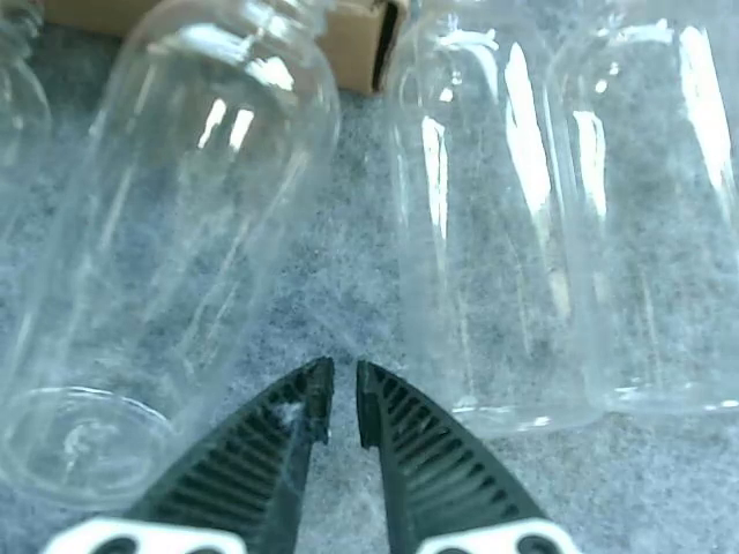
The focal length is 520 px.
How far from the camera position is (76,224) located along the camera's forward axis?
13.4 cm

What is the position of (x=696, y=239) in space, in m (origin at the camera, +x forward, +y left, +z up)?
(0.146, -0.088, 0.011)

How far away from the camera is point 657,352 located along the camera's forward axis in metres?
0.141

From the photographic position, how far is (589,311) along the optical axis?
14.1cm

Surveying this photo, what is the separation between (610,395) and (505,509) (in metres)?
0.069

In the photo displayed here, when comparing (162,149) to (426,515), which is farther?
(162,149)

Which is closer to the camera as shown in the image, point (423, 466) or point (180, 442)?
point (423, 466)

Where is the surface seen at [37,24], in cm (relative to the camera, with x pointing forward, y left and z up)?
(12.5, 8.3, 6.1)

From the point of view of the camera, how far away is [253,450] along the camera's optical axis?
95 mm

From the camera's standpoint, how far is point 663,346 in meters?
0.142

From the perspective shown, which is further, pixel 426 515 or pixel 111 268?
pixel 111 268

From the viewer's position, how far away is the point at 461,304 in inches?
5.47

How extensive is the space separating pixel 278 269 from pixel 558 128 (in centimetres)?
8.7

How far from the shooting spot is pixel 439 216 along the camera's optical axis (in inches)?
5.57

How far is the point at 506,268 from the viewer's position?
0.141 meters

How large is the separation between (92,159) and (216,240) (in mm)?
39

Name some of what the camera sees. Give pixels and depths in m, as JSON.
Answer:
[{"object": "box", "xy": [359, 47], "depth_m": 0.119}]
